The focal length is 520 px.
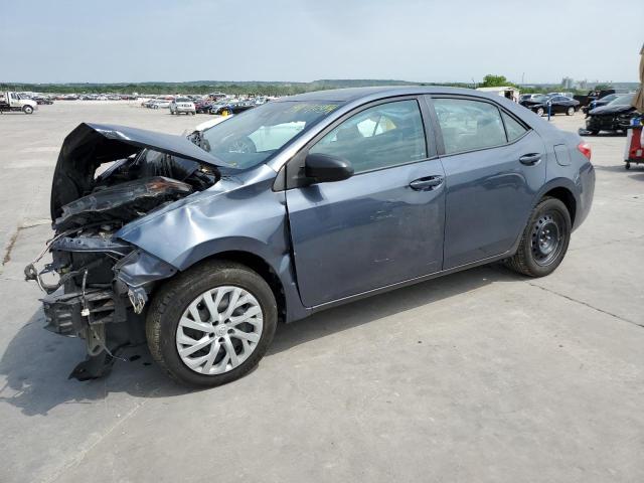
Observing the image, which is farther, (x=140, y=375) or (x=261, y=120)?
(x=261, y=120)

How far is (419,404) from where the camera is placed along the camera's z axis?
2.85 m

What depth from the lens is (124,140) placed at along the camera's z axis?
2.90 metres

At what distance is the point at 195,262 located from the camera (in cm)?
286

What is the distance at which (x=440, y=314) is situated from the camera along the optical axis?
394cm

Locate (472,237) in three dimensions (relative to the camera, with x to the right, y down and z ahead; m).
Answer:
(1.13, -0.03, 3.88)

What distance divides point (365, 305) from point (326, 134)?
151 centimetres

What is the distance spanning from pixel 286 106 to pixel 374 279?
4.97 ft

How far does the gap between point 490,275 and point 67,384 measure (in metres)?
3.54

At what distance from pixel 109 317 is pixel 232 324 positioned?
0.68 metres

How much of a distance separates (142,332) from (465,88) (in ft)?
10.4

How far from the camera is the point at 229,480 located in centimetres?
234

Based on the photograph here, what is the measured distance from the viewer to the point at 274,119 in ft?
12.4

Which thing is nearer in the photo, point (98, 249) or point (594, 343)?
point (98, 249)

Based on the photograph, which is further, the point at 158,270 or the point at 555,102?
the point at 555,102

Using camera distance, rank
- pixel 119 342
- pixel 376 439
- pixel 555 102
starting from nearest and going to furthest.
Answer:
pixel 376 439 → pixel 119 342 → pixel 555 102

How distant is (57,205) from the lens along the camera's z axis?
142 inches

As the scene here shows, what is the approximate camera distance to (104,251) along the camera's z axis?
2.82 metres

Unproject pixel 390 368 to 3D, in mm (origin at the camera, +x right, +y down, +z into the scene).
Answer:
(429, 792, 3207)

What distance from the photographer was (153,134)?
3.18 m

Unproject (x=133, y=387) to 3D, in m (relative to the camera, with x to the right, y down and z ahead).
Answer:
(-1.15, 0.89, 3.15)

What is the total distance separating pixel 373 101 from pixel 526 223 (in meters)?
1.71

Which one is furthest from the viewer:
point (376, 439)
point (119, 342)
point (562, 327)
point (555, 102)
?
point (555, 102)
